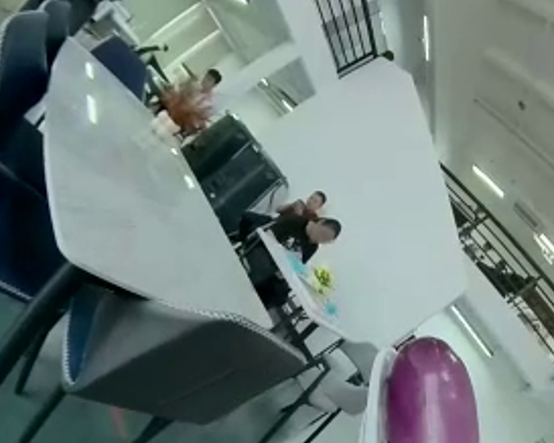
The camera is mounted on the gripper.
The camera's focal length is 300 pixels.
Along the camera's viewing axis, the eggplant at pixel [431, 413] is 0.11 m out.
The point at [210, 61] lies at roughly 8.04 m from the camera.
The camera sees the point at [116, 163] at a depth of 0.77 m.
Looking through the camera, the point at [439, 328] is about 4.76 m away.
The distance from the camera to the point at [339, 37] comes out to 5.03 m.
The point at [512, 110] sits 5.44 m from the camera.
